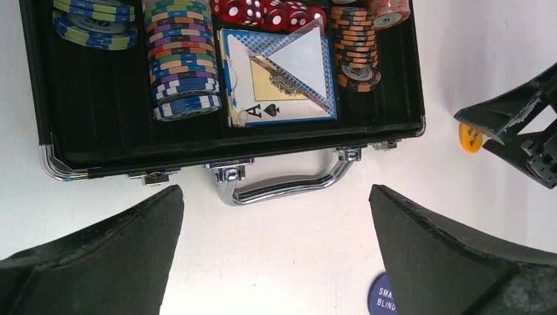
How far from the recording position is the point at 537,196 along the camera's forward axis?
50.1cm

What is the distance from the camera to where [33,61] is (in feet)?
0.50

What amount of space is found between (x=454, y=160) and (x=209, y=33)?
330mm

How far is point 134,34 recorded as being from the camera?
0.577 ft

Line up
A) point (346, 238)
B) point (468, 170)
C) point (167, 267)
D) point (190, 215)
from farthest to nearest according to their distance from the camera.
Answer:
point (468, 170) → point (346, 238) → point (190, 215) → point (167, 267)

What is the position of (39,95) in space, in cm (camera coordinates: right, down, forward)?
(-11.6, -3.0, 15.4)

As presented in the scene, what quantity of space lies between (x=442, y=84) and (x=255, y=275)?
30.7 cm

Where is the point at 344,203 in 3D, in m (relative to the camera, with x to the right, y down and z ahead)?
(0.061, 0.043, 0.295)

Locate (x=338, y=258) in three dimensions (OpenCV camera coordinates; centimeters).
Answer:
(5.4, 9.2, 28.9)

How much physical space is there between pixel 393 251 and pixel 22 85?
0.686ft

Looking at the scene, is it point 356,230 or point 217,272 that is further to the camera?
point 356,230

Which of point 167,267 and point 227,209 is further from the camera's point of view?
point 227,209

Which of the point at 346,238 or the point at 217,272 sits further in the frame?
the point at 346,238

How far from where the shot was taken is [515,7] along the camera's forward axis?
48.1cm

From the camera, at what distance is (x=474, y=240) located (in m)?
0.08

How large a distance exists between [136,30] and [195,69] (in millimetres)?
40

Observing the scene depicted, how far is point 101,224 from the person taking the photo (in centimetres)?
9.7

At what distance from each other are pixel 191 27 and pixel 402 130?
7.81 inches

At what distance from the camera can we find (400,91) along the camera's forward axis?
304mm

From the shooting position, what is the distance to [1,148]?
6.76 inches

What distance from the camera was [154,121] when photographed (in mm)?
193

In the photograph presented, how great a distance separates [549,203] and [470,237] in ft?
1.96

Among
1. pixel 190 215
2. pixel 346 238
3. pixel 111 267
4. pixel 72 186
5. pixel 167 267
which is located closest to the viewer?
pixel 111 267
